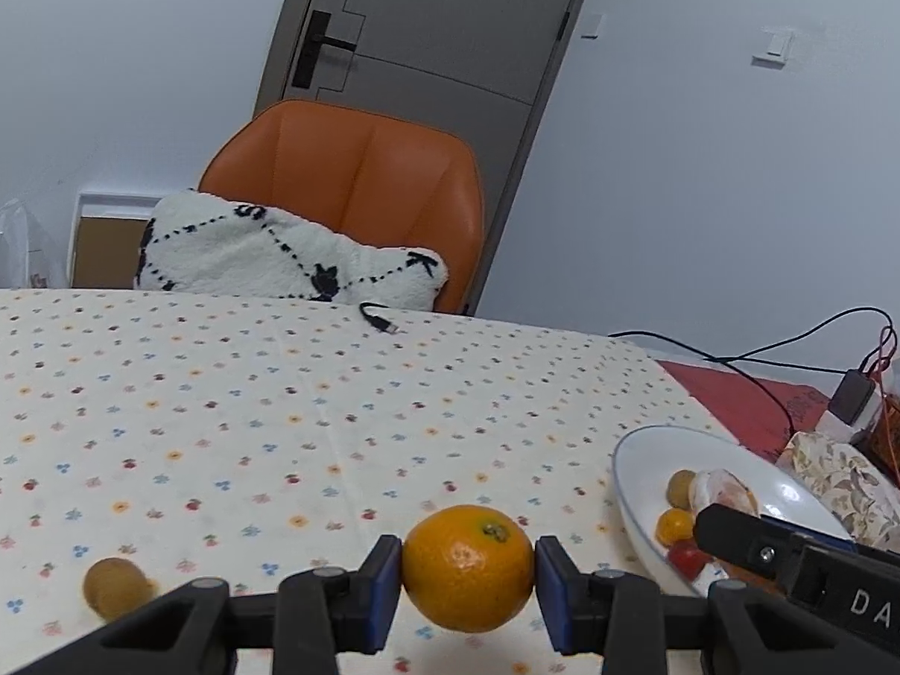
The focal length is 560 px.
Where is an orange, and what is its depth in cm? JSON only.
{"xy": [468, 566], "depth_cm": 13.4}
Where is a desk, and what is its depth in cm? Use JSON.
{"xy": [254, 442], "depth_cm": 29.0}
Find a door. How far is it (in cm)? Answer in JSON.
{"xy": [433, 17], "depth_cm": 130.1}
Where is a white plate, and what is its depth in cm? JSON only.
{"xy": [787, 492], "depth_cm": 36.5}
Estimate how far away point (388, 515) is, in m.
0.28
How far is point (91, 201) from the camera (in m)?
1.21
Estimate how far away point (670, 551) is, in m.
0.29
